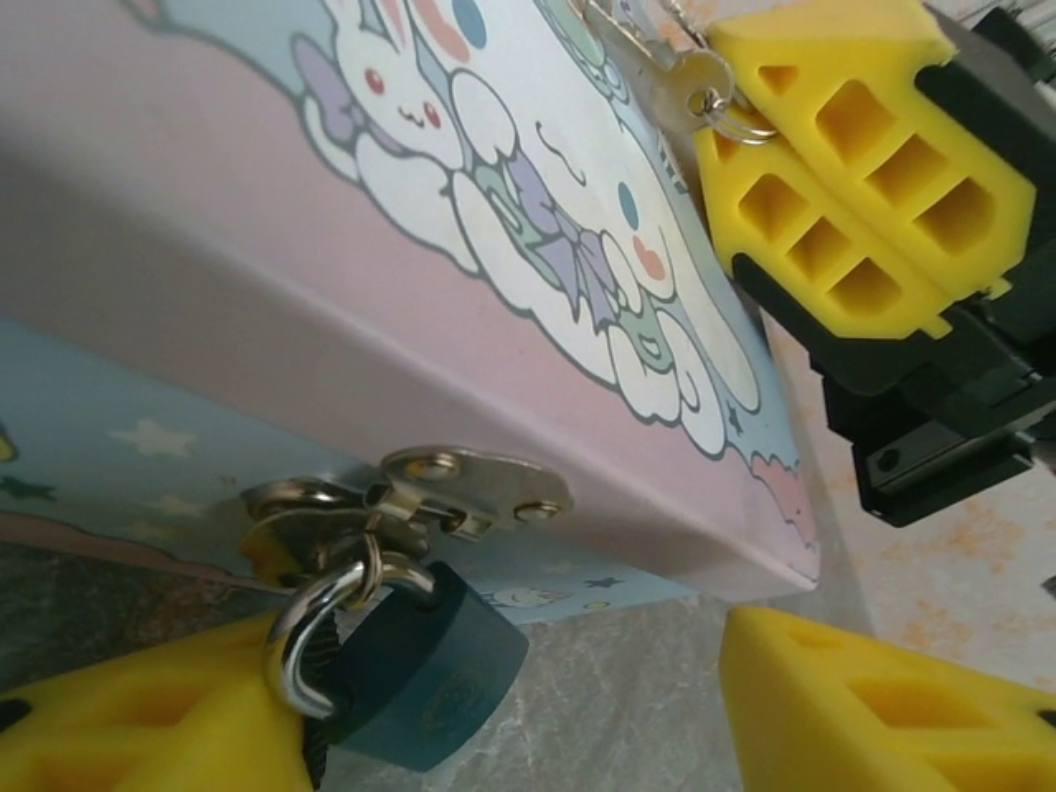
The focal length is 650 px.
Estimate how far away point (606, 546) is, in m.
0.082
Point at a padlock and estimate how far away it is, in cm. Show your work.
Position in the image: (423, 672)
Opposite edges: (353, 749), (486, 603)
Size in pixels = sqrt((486 - 353)**2 + (749 - 603)**2) = 197 px
Actual size ~ 2.1 cm
Depth = focal length * actual size / size in pixels = 650 * 2.1 / 197 = 6.9 cm
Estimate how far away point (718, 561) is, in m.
0.092
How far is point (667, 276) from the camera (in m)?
0.096
